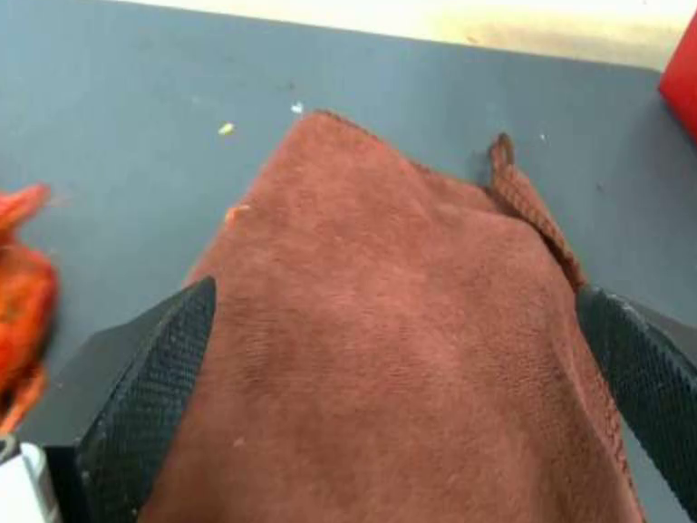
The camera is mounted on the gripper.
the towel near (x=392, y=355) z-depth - 6 inches
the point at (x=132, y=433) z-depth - 3 inches
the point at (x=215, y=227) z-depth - 7 inches
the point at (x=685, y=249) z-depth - 8 inches
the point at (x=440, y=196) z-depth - 8 inches
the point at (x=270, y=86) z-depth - 10 inches
